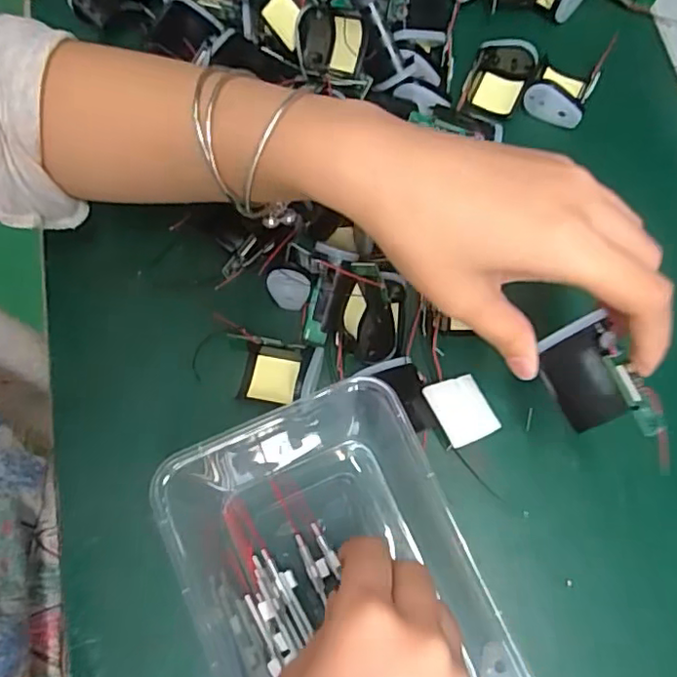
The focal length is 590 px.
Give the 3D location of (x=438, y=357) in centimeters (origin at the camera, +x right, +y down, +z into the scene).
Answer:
(5.3, 1.1, 31.1)

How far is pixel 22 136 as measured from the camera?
263 millimetres

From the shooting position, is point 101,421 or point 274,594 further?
point 101,421

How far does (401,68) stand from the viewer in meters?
0.339

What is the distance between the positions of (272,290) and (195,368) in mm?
60

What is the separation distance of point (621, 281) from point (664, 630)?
0.602 ft

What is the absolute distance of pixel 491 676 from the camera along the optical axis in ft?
0.846

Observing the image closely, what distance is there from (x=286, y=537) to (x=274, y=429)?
54mm

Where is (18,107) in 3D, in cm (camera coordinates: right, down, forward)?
(-13.0, -9.2, 25.9)

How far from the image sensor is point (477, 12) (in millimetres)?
388

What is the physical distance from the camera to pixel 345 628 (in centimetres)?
18.4

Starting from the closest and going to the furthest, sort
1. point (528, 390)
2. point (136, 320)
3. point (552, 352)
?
point (552, 352), point (528, 390), point (136, 320)

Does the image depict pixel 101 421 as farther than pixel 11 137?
Yes

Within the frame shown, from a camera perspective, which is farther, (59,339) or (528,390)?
(59,339)

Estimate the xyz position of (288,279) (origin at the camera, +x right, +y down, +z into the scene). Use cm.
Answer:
(-2.5, -2.9, 30.9)

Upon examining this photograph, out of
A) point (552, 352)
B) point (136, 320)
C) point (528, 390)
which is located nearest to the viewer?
point (552, 352)

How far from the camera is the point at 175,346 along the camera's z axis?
32.8 centimetres

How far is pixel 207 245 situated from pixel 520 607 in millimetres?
250

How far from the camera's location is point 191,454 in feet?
0.829

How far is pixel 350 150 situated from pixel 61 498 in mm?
221

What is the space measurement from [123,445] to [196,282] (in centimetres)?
9.6

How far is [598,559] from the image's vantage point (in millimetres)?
277

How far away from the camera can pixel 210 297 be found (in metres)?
0.337
